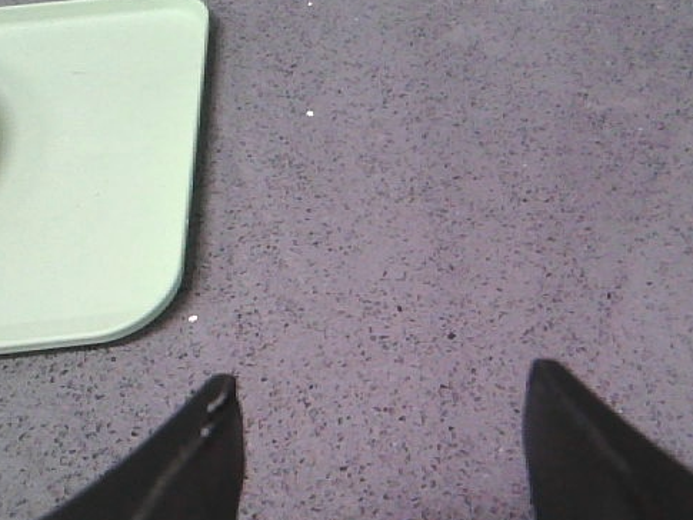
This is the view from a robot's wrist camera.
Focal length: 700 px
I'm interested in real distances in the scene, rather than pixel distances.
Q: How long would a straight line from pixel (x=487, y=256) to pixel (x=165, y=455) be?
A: About 0.261 metres
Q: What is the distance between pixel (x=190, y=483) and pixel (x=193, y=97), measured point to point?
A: About 0.358 metres
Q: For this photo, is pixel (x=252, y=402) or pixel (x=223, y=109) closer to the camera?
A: Pixel (x=252, y=402)
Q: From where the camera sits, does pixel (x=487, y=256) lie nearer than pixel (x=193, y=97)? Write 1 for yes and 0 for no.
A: 1
